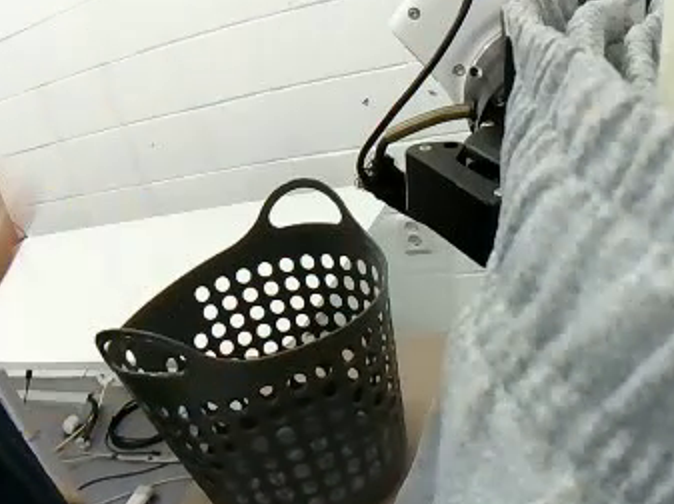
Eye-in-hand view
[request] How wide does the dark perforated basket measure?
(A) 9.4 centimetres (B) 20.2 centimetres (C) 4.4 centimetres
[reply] B
